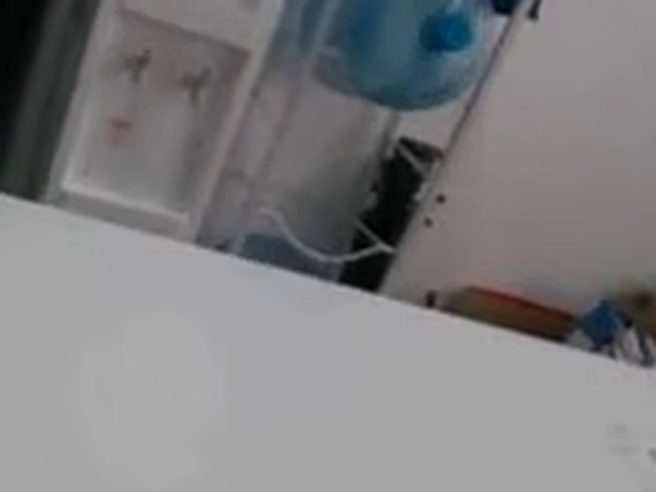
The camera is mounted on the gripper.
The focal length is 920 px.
<question>The surface at (579, 62) — depth in centimetres?</question>
<answer>216</answer>
<question>The surface at (296, 468) — depth in centimetres?</question>
<answer>46</answer>
<question>The surface at (468, 120) — depth in centimetres?</question>
<answer>176</answer>
<question>The surface at (262, 112) — depth in centimetres?</question>
<answer>195</answer>
